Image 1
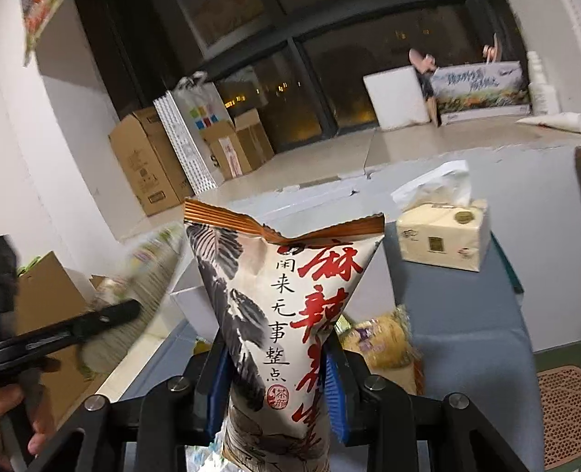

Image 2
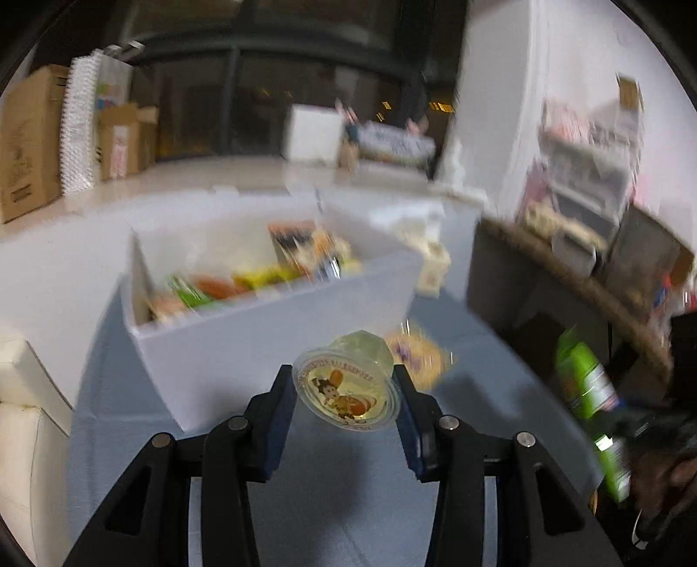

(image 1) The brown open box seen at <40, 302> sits 624 millimeters from the camera.
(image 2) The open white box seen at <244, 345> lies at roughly 180 millimeters from the camera.
